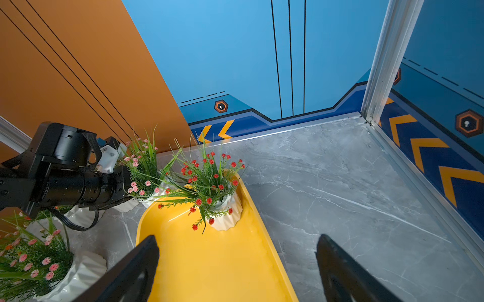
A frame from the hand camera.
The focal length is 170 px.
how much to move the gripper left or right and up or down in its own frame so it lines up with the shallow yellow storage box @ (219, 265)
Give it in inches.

Left 1.5 inches / down 10.6 inches

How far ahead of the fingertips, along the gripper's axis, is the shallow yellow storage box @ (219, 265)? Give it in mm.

146 millimeters

